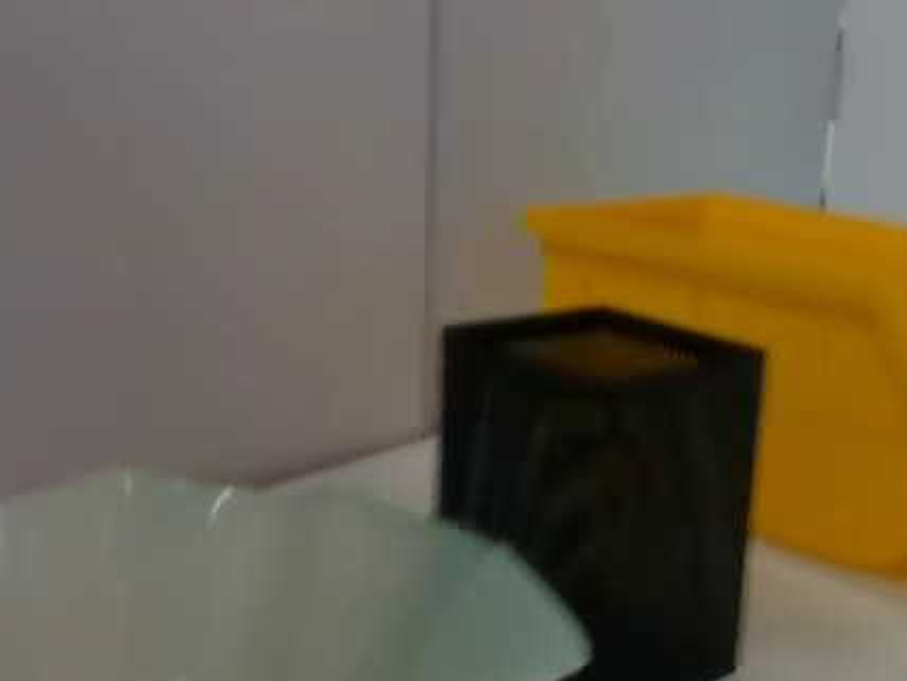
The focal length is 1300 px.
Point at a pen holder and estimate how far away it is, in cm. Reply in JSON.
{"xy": [602, 511], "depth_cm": 35.2}
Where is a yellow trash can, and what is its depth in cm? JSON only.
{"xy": [835, 383], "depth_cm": 48.2}
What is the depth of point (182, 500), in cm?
39.1
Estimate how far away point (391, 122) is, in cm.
55.9
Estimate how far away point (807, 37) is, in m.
0.87
